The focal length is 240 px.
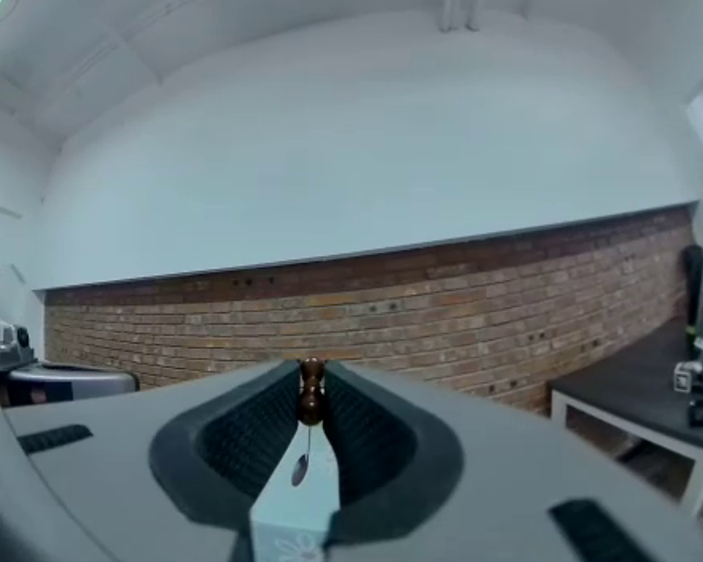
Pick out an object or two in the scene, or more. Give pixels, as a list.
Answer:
- small brown-knobbed spoon (309,394)

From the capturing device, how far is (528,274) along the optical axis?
0.985m

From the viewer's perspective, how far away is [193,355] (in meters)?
1.058

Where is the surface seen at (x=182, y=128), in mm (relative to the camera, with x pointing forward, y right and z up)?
(1054, -1020, 927)

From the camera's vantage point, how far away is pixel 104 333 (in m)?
1.116

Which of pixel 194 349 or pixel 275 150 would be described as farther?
pixel 194 349

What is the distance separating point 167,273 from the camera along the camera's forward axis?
0.963 m

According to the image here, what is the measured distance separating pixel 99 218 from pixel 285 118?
1447 millimetres

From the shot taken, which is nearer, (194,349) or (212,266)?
(212,266)

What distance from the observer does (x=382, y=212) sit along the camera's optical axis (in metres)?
0.921

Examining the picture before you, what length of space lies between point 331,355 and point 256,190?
0.804 m

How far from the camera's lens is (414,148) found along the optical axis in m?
0.936

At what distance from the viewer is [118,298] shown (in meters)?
1.130

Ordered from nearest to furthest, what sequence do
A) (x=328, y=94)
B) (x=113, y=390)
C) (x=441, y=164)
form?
(x=113, y=390) < (x=441, y=164) < (x=328, y=94)

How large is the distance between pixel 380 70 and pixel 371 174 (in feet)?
2.168

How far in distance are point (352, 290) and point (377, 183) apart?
18.07 inches

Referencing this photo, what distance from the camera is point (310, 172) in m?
0.959

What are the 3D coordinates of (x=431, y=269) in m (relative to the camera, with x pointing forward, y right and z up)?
(1.021, 0.342, 0.043)
